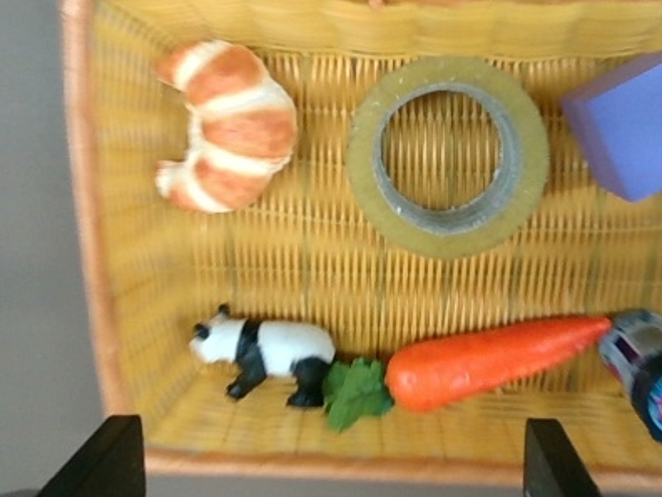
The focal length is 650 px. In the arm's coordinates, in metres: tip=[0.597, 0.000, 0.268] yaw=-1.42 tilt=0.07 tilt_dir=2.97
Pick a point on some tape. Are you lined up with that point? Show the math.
Tape: pixel (463, 230)
Spot straight below the gripper: (368, 245)
Gap right in the picture ≈ 0.055 m
Gap up in the picture ≈ 0.019 m
Picture right, in the arm's axes = (cos(yaw), sin(yaw)) = (cos(-1.42), sin(-1.42)) = (0.150, -0.989)
Picture up, in the arm's axes = (-sin(yaw), cos(yaw)) = (0.989, 0.150)
Move = gap right * picture right + gap up * picture up = 0.055 * (0.150, -0.989) + 0.019 * (0.989, 0.150) = (0.027, -0.052) m
Target = tip + move = (0.597, 0.000) + (0.027, -0.052) = (0.624, -0.052) m
Distance to move = sqrt(0.027^2 + (-0.052)^2) = 0.059 m
Lined up (within 0.02 m)? 0.059 >= 0.02, so no
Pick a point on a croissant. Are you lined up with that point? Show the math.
Croissant: pixel (241, 128)
Spot straight below the gripper: (368, 245)
Gap right in the picture ≈ -0.066 m
Gap up in the picture ≈ 0.078 m
Picture right, in the arm's axes = (cos(yaw), sin(yaw)) = (cos(-1.42), sin(-1.42)) = (0.150, -0.989)
Picture up, in the arm's axes = (-sin(yaw), cos(yaw)) = (0.989, 0.150)
Move = gap right * picture right + gap up * picture up = -0.066 * (0.150, -0.989) + 0.078 * (0.989, 0.150) = (0.067, 0.077) m
Target = tip + move = (0.597, 0.000) + (0.067, 0.077) = (0.664, 0.077) m
Distance to move = sqrt(0.067^2 + 0.077^2) = 0.102 m
Lined up (within 0.02 m)? 0.102 >= 0.02, so no
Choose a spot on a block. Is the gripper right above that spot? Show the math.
Block: pixel (646, 121)
Spot straight below the gripper: (368, 245)
Gap right in the picture ≈ 0.148 m
Gap up in the picture ≈ 0.079 m
Picture right, in the arm's axes = (cos(yaw), sin(yaw)) = (cos(-1.42), sin(-1.42)) = (0.150, -0.989)
Picture up, in the arm's axes = (-sin(yaw), cos(yaw)) = (0.989, 0.150)
Move = gap right * picture right + gap up * picture up = 0.148 * (0.150, -0.989) + 0.079 * (0.989, 0.150) = (0.100, -0.135) m
Target = tip + move = (0.597, 0.000) + (0.100, -0.135) = (0.697, -0.135) m
Distance to move = sqrt(0.100^2 + (-0.135)^2) = 0.168 m
Lined up (within 0.02 m)? 0.168 >= 0.02, so no
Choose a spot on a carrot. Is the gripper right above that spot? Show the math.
Carrot: pixel (438, 372)
Spot straight below the gripper: (368, 245)
Gap right in the picture ≈ 0.043 m
Gap up in the picture ≈ -0.074 m
Picture right, in the arm's axes = (cos(yaw), sin(yaw)) = (cos(-1.42), sin(-1.42)) = (0.150, -0.989)
Picture up, in the arm's axes = (-sin(yaw), cos(yaw)) = (0.989, 0.150)
Move = gap right * picture right + gap up * picture up = 0.043 * (0.150, -0.989) + (-0.074) * (0.989, 0.150) = (-0.067, -0.054) m
Target = tip + move = (0.597, 0.000) + (-0.067, -0.054) = (0.530, -0.054) m
Distance to move = sqrt((-0.067)^2 + (-0.054)^2) = 0.086 m
Lined up (within 0.02 m)? 0.086 >= 0.02, so no
